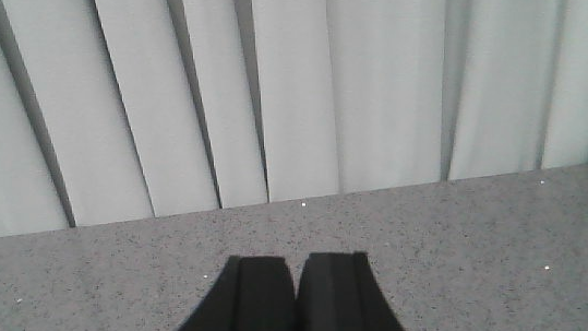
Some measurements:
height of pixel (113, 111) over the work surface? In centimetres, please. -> 14.7 cm.
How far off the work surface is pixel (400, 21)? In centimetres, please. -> 21.3 cm.
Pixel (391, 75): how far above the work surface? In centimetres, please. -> 14.9 cm.
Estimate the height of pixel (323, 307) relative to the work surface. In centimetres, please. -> 30.9 cm.
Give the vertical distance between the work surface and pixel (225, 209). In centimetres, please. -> 0.0 cm.
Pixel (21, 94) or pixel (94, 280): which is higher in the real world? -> Pixel (21, 94).
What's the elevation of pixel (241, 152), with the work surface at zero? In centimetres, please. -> 7.7 cm.
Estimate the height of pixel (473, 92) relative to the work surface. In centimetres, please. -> 12.1 cm.
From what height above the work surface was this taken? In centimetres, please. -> 37.6 cm.
